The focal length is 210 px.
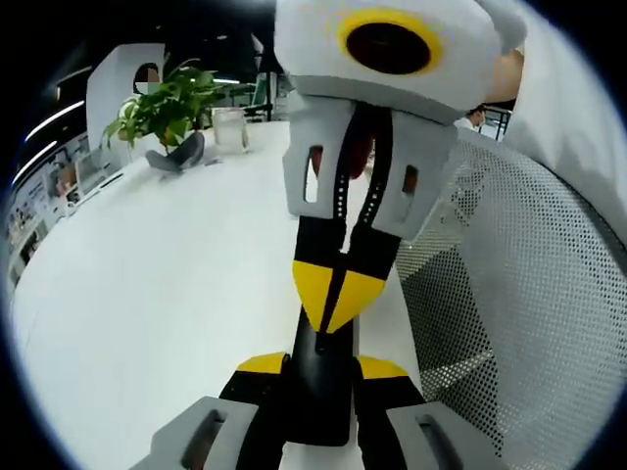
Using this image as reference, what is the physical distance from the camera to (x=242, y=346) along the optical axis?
5.08 inches

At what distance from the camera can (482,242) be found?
0.156m

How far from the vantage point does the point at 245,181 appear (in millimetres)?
344

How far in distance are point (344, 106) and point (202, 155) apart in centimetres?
52.7

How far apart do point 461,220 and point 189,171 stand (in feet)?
1.827

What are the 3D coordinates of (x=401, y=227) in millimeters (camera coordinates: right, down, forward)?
(36, -12, 91)

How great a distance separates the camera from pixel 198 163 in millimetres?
444

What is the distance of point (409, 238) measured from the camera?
93 mm

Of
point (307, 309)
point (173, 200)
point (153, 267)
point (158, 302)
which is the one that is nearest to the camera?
point (307, 309)

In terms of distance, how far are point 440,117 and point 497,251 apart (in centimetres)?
14.0

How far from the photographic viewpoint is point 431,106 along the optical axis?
59 mm

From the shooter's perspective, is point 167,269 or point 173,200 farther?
point 173,200

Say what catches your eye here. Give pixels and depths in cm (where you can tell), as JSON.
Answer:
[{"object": "potted plant", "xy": [162, 108]}, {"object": "glass", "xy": [228, 129]}, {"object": "slim black remote", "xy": [318, 401], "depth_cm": 8.5}, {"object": "white table", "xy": [147, 294]}]

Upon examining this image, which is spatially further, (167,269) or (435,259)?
(435,259)

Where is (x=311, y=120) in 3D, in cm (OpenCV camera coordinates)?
(-0.6, -6.0, 7.9)

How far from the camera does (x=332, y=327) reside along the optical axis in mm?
112

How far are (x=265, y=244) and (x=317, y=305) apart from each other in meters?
0.127

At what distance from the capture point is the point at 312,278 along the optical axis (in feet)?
0.335
